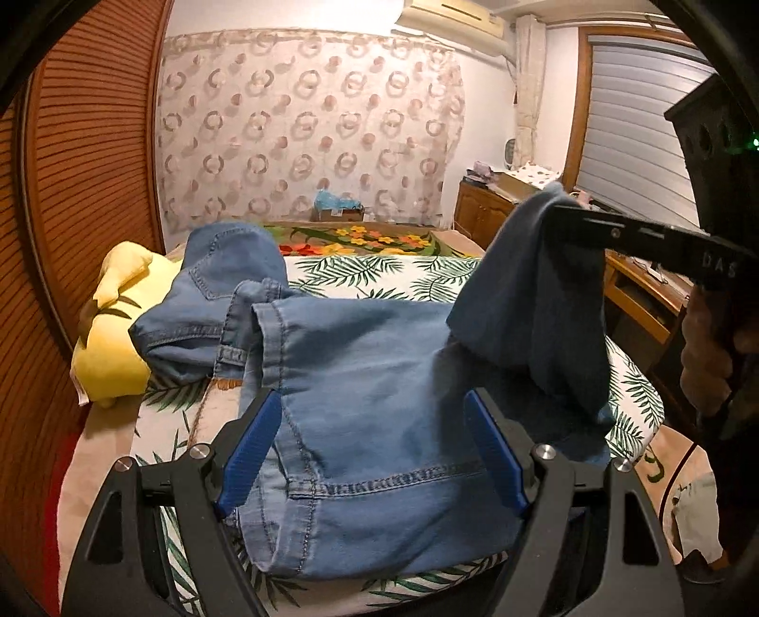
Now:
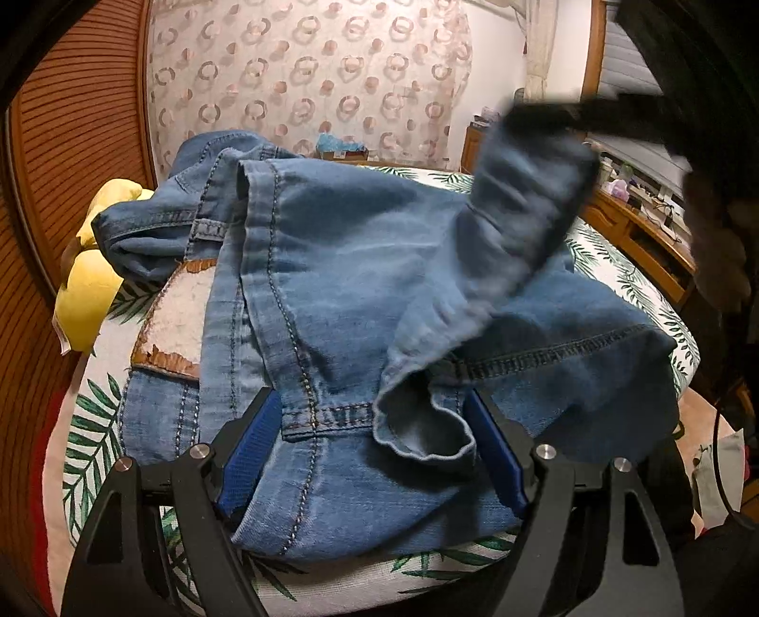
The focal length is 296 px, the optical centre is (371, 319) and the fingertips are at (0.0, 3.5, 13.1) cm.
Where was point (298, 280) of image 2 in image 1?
[300, 399]
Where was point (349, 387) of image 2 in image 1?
[339, 475]
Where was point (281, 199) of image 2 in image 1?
[286, 344]
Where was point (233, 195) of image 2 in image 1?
[248, 327]
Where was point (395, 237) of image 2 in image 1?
[375, 353]
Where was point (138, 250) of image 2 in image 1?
[172, 358]
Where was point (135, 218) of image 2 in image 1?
[166, 330]
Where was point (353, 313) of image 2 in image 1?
[340, 425]
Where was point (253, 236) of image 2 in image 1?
[267, 374]
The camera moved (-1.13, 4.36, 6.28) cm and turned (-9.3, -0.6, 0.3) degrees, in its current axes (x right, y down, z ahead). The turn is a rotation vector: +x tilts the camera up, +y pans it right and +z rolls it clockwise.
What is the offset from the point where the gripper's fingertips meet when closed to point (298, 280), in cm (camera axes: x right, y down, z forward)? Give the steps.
Match in image 1: (300, 399)
Lens distortion: too large to triangulate
Depth ≈ 14.1 cm
Right of the camera = (x - centre x) × depth / focal length = (298 - 371) × 14.1 / 296 = -3.5 cm
Down from the camera = (y - centre y) × depth / focal length = (280 - 319) × 14.1 / 296 = -1.9 cm
From the fingertips = (right, down, depth) - fingertips = (-3.5, -1.9, 14.1) - (0.0, 3.5, 13.1) = (-3.5, -5.4, 1.0) cm
If I closed now, would that point be between the fingertips? no
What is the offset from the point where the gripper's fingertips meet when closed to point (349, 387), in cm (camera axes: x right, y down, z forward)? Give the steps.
Match in image 1: (339, 475)
Lens distortion: too large to triangulate
Depth ≈ 11.2 cm
Right of the camera = (x - centre x) × depth / focal length = (349 - 371) × 11.2 / 296 = -0.8 cm
Down from the camera = (y - centre y) × depth / focal length = (387 - 319) × 11.2 / 296 = 2.6 cm
From the fingertips = (right, down, depth) - fingertips = (-0.8, 2.6, 11.2) - (0.0, 3.5, 13.1) = (-0.8, -0.9, -1.9) cm
If I closed now, would that point be between the fingertips? maybe
